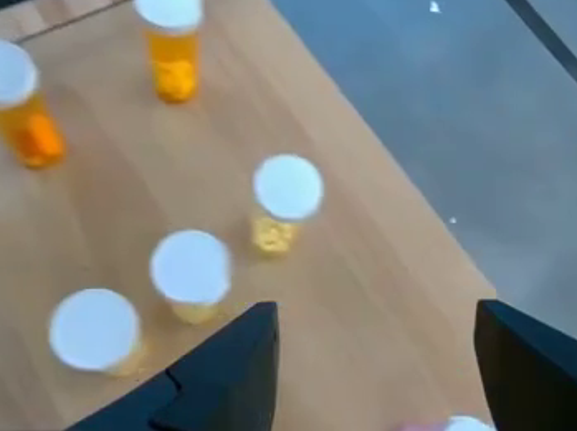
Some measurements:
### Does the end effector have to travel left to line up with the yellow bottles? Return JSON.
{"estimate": true}

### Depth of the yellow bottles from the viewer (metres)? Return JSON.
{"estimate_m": 0.185}

